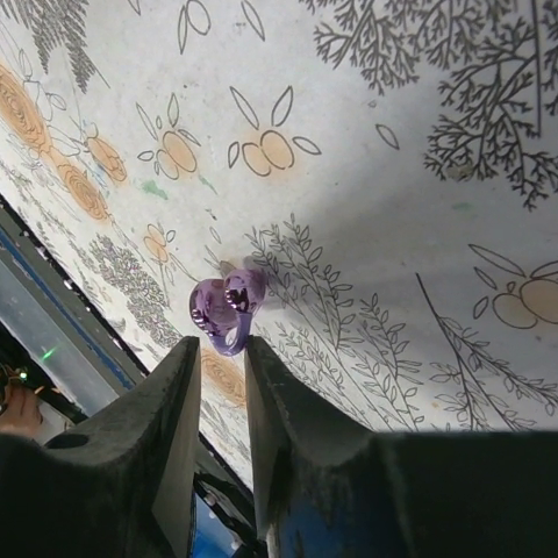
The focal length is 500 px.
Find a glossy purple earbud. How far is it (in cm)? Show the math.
Pixel: (226, 301)
Edge pixels: (210, 339), (237, 270)
Span in the image = sqrt((237 - 210)^2 + (339 - 270)^2) = 74 px
Actual span: about 2.3 cm
Depth = focal length * actual span / span in the image = 500 * 2.3 / 74 = 15.5 cm
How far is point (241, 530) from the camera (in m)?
0.43
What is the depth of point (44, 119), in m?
0.19
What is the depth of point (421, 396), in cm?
13.5
